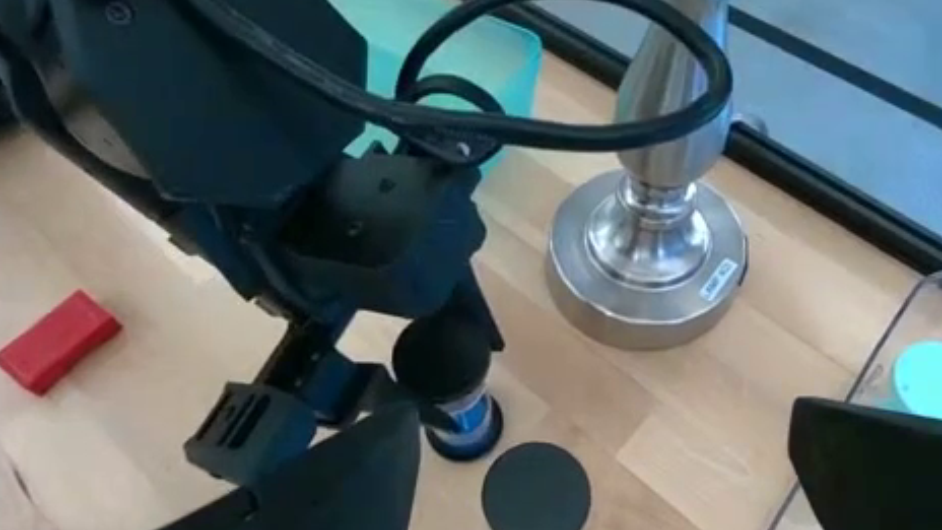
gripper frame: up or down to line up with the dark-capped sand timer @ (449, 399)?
The gripper should go down.

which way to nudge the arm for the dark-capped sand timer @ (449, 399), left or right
Confirmed: left.

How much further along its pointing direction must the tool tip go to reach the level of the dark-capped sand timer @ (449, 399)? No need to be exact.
About 17 centimeters, forward only.

